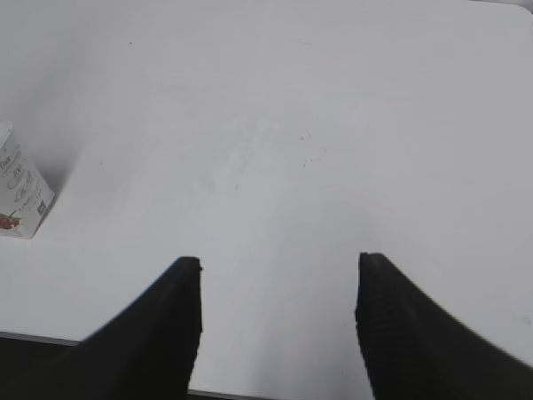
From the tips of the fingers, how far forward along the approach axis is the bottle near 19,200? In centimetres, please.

about 23.6 cm

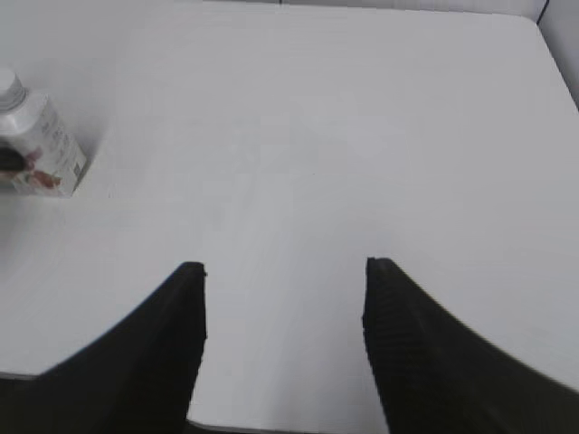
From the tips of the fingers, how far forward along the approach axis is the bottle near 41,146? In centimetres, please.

about 29.1 cm

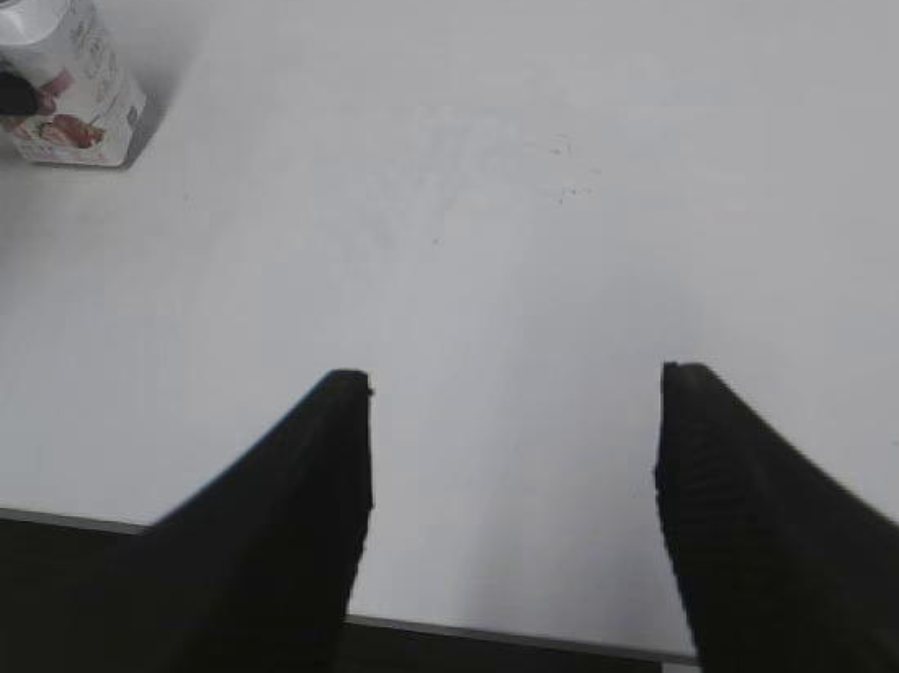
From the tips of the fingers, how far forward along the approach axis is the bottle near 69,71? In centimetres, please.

about 29.4 cm

